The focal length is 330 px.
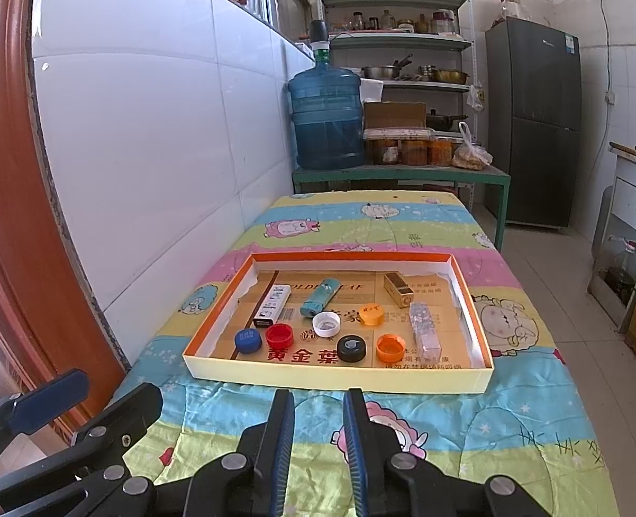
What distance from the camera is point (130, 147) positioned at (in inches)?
14.16

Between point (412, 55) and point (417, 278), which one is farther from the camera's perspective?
point (412, 55)

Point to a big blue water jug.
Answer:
(325,120)

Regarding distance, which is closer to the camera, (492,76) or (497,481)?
(497,481)

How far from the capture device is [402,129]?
1157mm

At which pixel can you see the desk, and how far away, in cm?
(550, 492), 15.4 cm

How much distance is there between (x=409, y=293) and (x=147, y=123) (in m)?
0.425

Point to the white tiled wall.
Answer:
(156, 157)

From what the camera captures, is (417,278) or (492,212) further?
(492,212)

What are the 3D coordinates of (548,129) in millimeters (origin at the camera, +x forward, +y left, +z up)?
(1640, -1502, 941)

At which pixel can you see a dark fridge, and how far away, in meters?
[534,120], 1.641 meters

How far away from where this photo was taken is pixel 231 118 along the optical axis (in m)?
0.668

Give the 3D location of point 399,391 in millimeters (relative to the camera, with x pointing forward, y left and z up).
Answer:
(271, -75, -119)

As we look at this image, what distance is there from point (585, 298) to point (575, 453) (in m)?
1.505

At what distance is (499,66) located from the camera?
5.378 feet

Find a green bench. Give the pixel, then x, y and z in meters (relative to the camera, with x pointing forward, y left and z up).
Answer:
(399, 175), at (1.133, -0.292, 0.307)

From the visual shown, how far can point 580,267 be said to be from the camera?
1469mm

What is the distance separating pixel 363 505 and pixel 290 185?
3.770ft

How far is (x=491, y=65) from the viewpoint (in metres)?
1.725

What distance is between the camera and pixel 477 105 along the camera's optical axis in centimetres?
180.1

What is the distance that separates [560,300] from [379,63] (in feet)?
6.549

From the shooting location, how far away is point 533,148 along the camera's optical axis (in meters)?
1.724
